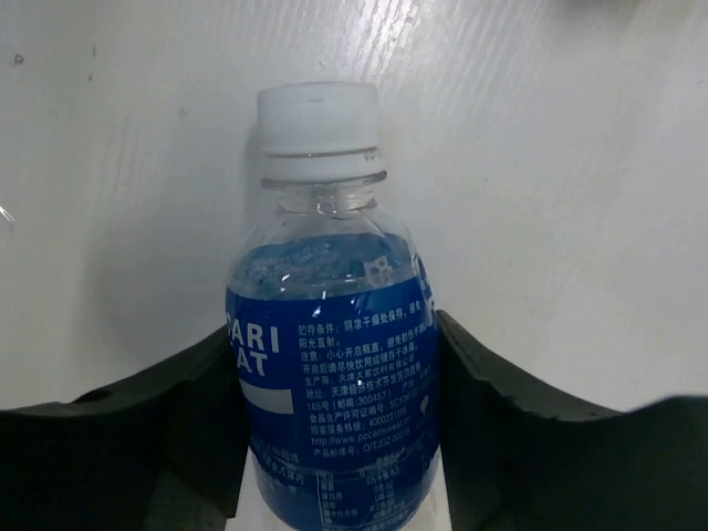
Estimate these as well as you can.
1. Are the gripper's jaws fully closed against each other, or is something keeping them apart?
They are not fully closed, because a bottle is between them.
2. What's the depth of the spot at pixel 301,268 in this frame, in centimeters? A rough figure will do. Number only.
10
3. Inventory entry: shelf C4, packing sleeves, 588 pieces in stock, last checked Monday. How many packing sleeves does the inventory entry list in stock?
588 pieces
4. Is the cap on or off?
The cap is on.
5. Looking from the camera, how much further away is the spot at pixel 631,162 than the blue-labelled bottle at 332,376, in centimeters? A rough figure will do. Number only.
6
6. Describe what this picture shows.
A plastic drink bottle with a blue label and a white cap sits between two black gripper fingers, with a pale, shiny surface behind it.
